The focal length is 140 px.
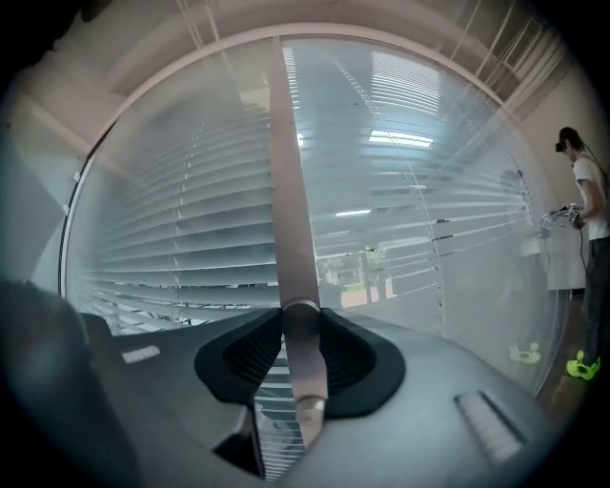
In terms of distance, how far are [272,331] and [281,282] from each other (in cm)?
4.2

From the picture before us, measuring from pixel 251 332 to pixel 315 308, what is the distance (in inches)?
2.14

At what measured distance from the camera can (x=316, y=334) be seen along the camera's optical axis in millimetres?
106

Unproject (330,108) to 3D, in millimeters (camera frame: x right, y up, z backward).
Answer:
(49, 247, -208)

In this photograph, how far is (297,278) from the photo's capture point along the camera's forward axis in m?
0.118

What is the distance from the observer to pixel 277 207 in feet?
0.440

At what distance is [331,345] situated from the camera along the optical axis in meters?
0.083

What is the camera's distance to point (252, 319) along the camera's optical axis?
0.074 metres

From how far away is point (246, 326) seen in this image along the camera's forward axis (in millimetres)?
65

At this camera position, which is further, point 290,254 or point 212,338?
point 290,254

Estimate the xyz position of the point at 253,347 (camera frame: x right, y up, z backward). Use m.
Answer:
(-0.026, -0.055, -0.063)

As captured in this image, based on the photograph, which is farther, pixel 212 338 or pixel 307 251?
pixel 307 251

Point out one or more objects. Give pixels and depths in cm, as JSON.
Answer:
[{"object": "tilt wand", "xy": [289, 192], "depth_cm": 13.3}]

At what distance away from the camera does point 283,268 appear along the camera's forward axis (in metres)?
0.123

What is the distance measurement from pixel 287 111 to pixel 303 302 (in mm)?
220

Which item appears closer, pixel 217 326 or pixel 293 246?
pixel 217 326

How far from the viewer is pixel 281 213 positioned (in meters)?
0.134

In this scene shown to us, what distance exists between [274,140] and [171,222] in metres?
0.191
